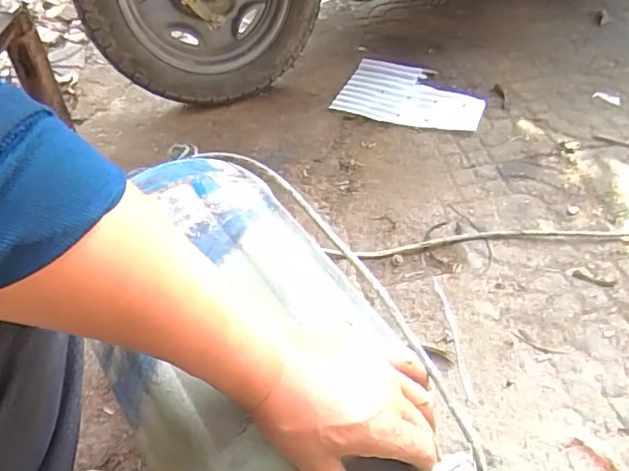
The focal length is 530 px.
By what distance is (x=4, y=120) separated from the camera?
0.740 feet

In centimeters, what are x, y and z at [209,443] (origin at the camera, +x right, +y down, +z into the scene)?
(-7.9, 15.7, 40.2)

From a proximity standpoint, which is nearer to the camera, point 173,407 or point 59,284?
point 59,284

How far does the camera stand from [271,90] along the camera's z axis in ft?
3.75

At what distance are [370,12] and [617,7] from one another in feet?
2.05

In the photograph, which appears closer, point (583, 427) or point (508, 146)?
point (583, 427)

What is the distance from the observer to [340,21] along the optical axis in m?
1.37

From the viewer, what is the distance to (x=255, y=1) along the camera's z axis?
1.07m

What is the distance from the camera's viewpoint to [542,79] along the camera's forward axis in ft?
3.76

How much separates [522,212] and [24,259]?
783 mm

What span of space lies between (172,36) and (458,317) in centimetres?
76.9

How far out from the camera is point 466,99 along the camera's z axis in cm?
106.6

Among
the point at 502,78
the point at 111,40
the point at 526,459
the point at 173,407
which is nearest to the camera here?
the point at 173,407

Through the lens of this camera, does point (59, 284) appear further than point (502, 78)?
No

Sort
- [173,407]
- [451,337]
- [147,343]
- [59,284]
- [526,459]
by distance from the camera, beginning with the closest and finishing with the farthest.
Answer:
1. [59,284]
2. [147,343]
3. [173,407]
4. [526,459]
5. [451,337]

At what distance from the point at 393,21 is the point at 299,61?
329 mm

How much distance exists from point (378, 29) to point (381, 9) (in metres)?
0.09

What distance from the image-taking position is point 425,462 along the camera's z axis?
371 mm

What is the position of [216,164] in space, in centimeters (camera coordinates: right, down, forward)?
(-10.5, -7.6, 57.3)

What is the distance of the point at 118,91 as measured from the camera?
123.0cm

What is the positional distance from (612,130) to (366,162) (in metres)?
0.46

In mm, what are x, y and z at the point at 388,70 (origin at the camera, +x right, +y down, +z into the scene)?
(164, -365, 1180)

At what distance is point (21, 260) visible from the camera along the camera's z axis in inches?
9.21
